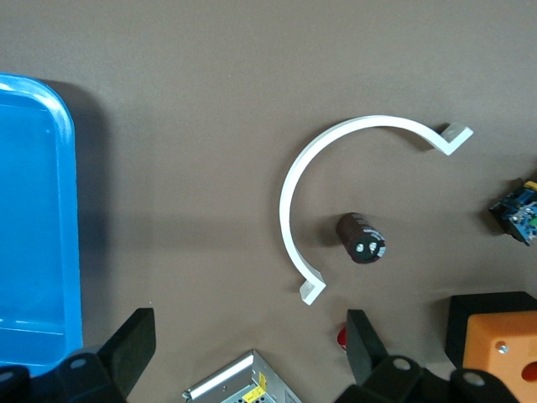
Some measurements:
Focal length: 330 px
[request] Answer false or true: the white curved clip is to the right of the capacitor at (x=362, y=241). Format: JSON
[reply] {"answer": "true"}
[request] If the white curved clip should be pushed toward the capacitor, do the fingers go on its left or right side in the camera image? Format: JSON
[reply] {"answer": "right"}
